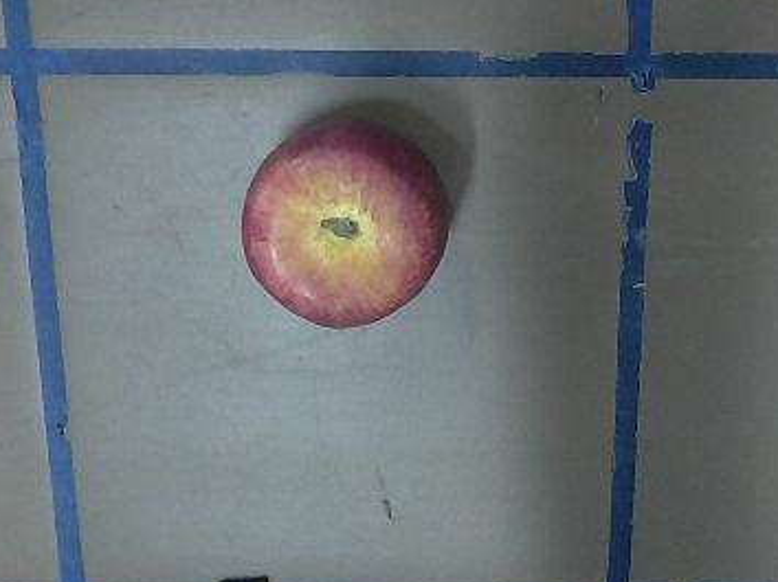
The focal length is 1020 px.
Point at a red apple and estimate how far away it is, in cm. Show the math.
Position in the image: (348, 203)
Endpoints: (273, 295), (419, 149)
Apparent size = √((419 − 273)² + (295 − 149)²) = 206 px
Actual size ≈ 7.5 cm
Distance = focal length × actual size ÷ apparent size = 1020 × 7.5 ÷ 206 = 37.1 cm
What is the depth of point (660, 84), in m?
0.399
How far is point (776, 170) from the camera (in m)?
0.410
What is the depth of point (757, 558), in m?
0.458
